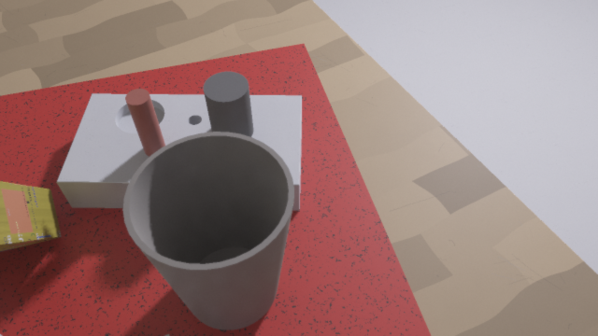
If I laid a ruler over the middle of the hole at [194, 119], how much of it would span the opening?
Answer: Approx. 0.011 metres.
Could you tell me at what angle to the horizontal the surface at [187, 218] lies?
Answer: Approx. 83°.
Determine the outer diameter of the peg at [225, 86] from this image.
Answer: Approx. 0.031 metres.
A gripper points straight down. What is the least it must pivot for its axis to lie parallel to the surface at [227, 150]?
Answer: Approx. 7°.
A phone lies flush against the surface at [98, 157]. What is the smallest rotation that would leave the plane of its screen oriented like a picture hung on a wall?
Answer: Approx. 90°.
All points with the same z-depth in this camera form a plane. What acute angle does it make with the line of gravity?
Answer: Approx. 51°.
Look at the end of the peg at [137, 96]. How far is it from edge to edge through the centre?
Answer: Approx. 0.016 metres.
